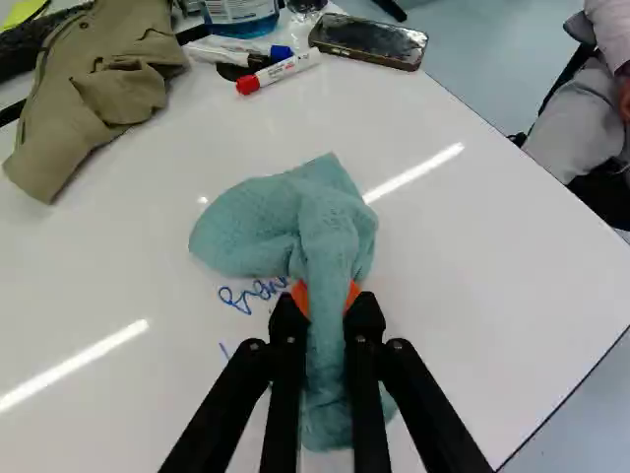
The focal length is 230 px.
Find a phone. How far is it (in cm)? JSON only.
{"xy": [395, 46], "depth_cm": 32.1}
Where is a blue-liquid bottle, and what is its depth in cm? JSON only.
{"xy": [237, 19], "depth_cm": 32.0}
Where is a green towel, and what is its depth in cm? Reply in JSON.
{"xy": [300, 224], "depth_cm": 15.5}
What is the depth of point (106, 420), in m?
0.17
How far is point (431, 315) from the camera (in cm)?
20.1
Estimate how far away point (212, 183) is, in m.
0.25
